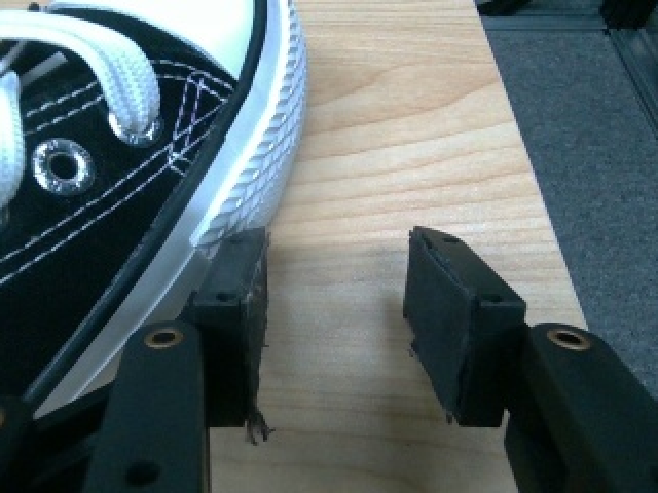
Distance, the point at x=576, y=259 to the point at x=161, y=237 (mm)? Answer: ~879 millimeters
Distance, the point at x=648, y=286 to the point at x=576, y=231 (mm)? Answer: ~143 millimeters
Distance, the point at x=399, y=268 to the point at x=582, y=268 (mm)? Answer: ~822 millimeters
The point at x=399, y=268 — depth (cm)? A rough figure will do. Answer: ~12 centimeters
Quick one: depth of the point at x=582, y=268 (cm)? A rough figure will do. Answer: ~82 centimeters
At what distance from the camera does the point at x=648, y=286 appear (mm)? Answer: ~808 millimeters
